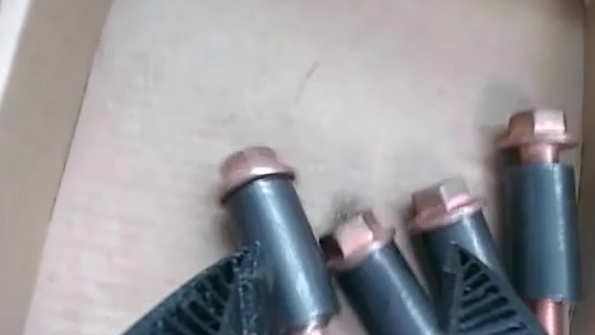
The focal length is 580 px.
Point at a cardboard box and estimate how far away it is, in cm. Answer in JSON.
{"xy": [281, 18], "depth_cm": 18.4}
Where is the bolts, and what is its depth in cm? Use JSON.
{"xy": [254, 168], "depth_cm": 15.1}
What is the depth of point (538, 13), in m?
0.20
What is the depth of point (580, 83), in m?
0.19
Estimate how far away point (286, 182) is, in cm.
15.5
